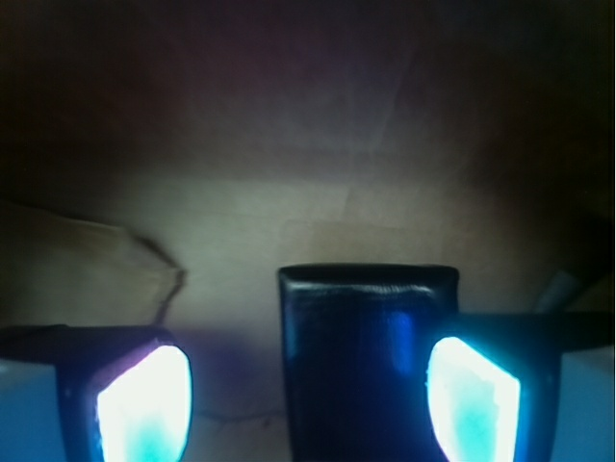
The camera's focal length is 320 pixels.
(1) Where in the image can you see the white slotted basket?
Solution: I can't see the white slotted basket here.
